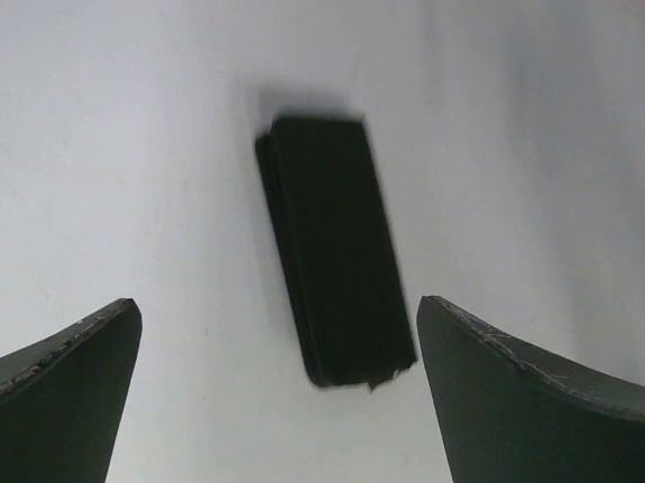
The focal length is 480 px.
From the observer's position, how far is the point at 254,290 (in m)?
0.38

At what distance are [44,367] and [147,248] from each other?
0.27 m

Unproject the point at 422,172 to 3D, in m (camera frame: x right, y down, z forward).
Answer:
(0.100, -0.070, 0.501)

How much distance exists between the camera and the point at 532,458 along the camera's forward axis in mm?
86

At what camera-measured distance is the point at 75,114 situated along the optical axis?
0.34m

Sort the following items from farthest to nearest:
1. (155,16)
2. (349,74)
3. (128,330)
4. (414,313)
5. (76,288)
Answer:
(349,74)
(414,313)
(155,16)
(76,288)
(128,330)

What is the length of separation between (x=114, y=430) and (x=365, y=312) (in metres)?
0.30

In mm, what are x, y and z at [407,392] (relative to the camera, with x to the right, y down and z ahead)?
(75, 135, 433)

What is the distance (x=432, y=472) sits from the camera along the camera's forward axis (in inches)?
16.87

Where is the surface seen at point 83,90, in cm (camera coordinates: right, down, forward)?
(-17.8, -11.3, 34.6)

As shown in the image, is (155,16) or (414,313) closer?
(155,16)

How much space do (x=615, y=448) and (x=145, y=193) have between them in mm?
341

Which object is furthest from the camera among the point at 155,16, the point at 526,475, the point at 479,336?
the point at 155,16

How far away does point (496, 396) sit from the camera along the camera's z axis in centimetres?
9.9

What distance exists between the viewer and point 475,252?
0.51 metres

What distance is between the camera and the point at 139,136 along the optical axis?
0.36 m

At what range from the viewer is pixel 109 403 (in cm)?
11.8

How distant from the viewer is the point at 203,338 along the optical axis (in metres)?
0.35

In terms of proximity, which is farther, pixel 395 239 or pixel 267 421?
pixel 395 239

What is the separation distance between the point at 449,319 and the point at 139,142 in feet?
1.00

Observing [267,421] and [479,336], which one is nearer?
[479,336]

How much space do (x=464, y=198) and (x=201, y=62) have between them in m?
0.30

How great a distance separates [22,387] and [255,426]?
0.984 ft
